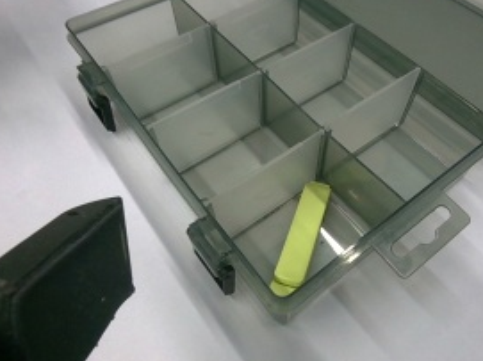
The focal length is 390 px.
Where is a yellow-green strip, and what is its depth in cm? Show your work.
Location: (303, 237)
Opposite edges: (287, 235), (316, 245)
Apparent size = √((316 − 287)² + (245 − 235)²) = 31 px
Physical size ≈ 1.4 cm
Distance = focal length × physical size ÷ apparent size = 390 × 1.4 ÷ 31 = 17.6 cm
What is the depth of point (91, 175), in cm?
20.7
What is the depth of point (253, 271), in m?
0.135
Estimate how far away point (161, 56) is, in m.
0.207
